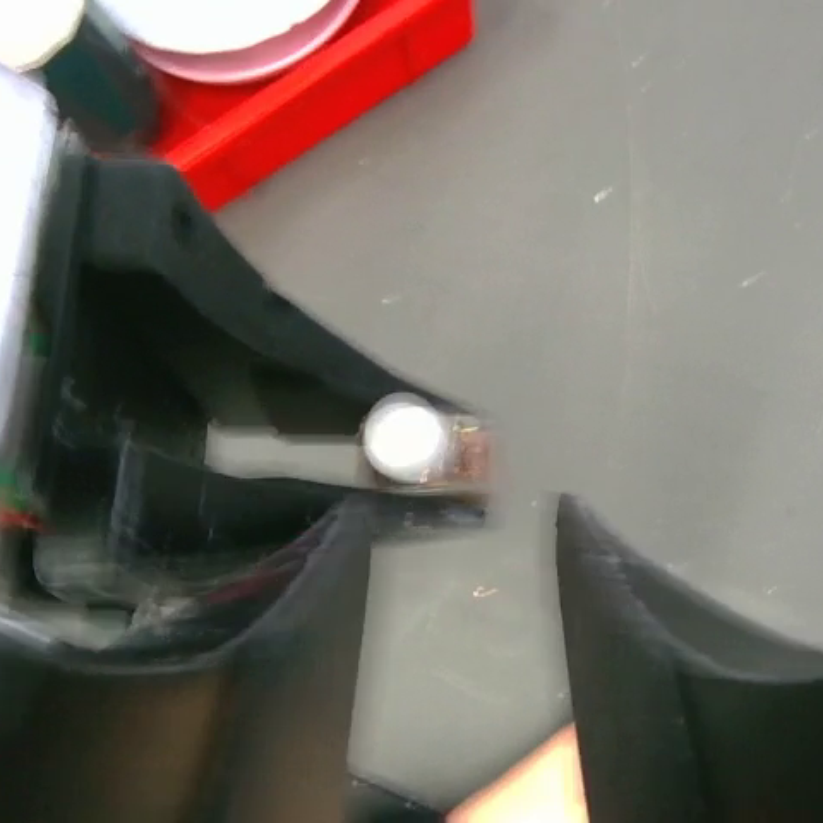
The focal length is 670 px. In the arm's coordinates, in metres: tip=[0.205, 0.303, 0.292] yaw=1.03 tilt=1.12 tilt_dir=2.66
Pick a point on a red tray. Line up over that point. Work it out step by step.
Red tray: pixel (345, 78)
Where the gripper would land: (483, 522)
Gap right in the picture ≈ -0.108 m
Gap up in the picture ≈ 0.300 m
Picture right, in the arm's axes = (cos(yaw), sin(yaw)) = (cos(1.03), sin(1.03)) = (0.515, 0.857)
Picture up, in the arm's axes = (-sin(yaw), cos(yaw)) = (-0.857, 0.515)
Move = gap right × picture right + gap up × picture up = -0.108 × (0.515, 0.857) + 0.300 × (-0.857, 0.515) = (-0.313, 0.062) m
Target = tip + move = (0.205, 0.303) + (-0.313, 0.062) = (-0.108, 0.365) m
Length of the move = √((-0.313)² + 0.062²) = 0.319 m
Already lined up (within 0.02 m)? 0.319 ≥ 0.02, so no
